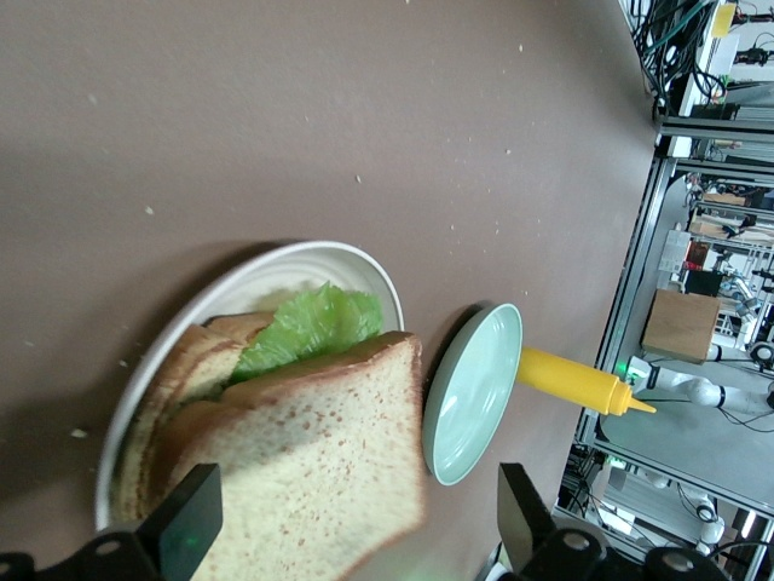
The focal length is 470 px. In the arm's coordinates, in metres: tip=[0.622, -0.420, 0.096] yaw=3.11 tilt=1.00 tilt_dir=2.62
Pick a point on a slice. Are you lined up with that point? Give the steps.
Slice: at (312, 441)
Going straight down, the gripper lands at: (266, 416)
Error right in the image ≈ 0.017 m
Error up in the image ≈ -0.022 m
Image right, in the arm's axes = (cos(yaw), sin(yaw)) = (cos(3.11), sin(3.11)) = (-1.000, 0.032)
Image up, in the arm's axes = (-sin(yaw), cos(yaw)) = (-0.032, -1.000)
Move = error right · image right + error up · image up = 0.017 · (-1.000, 0.032) + (-0.022) · (-0.032, -1.000) = (-0.016, 0.023) m
Goal = tip + move = (0.622, -0.420) + (-0.016, 0.023) = (0.606, -0.397) m
Distance to move = √((-0.016)² + 0.023²) = 0.028 m
Lined up (within 0.02 m)? 0.028 ≥ 0.02, so no
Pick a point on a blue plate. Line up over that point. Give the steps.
Blue plate: at (474, 378)
Going straight down, the gripper lands at: (266, 416)
Error right in the image ≈ 0.308 m
Error up in the image ≈ -0.201 m, ignoring height (the point only appears above the landing spot because of the viewpoint)
Image right, in the arm's axes = (cos(yaw), sin(yaw)) = (cos(3.11), sin(3.11)) = (-1.000, 0.032)
Image up, in the arm's axes = (-sin(yaw), cos(yaw)) = (-0.032, -1.000)
Move = error right · image right + error up · image up = 0.308 · (-1.000, 0.032) + (-0.201) · (-0.032, -1.000) = (-0.302, 0.211) m
Goal = tip + move = (0.622, -0.420) + (-0.302, 0.211) = (0.320, -0.209) m
Distance to move = √((-0.302)² + 0.211²) = 0.368 m
Lined up before the move (within 0.02 m)? 0.368 ≥ 0.02, so no
